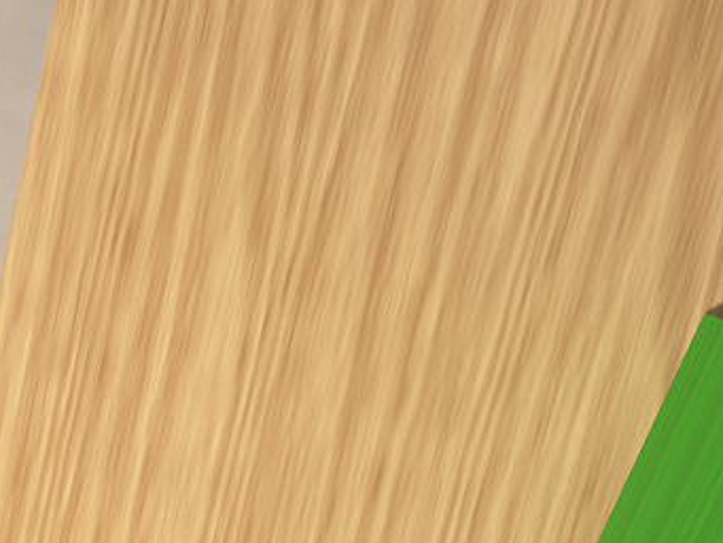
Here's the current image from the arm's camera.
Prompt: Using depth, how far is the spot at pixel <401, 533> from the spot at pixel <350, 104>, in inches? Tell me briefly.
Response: roughly 5.2 inches

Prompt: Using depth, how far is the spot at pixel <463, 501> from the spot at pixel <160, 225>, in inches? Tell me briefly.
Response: roughly 4.9 inches

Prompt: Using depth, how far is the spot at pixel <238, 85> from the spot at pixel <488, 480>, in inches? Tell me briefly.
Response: roughly 5.6 inches

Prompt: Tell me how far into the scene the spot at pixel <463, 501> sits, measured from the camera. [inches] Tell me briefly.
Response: Maybe 12.6 inches.

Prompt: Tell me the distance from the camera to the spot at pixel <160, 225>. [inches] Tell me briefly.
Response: Estimated at 12.1 inches.

